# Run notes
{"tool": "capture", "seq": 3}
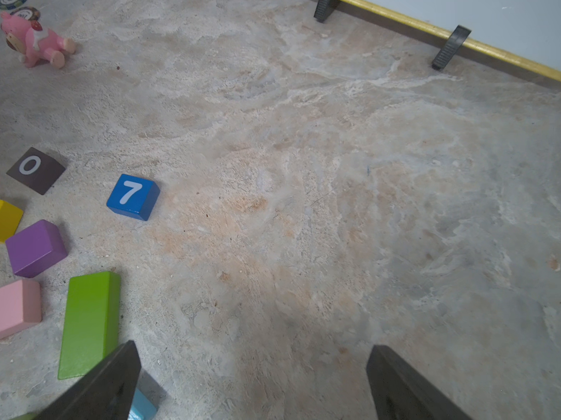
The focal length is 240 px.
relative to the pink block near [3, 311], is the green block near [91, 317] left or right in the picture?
right
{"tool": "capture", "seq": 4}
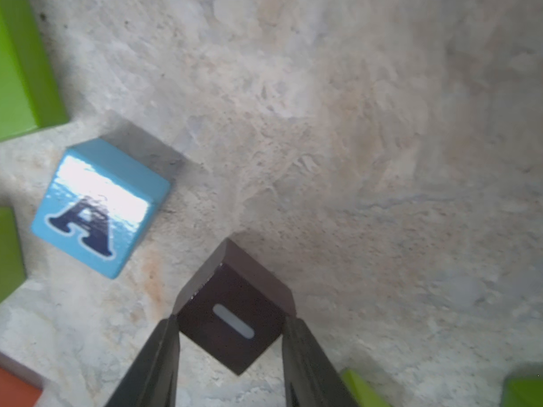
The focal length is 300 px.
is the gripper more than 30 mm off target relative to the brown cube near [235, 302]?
nope
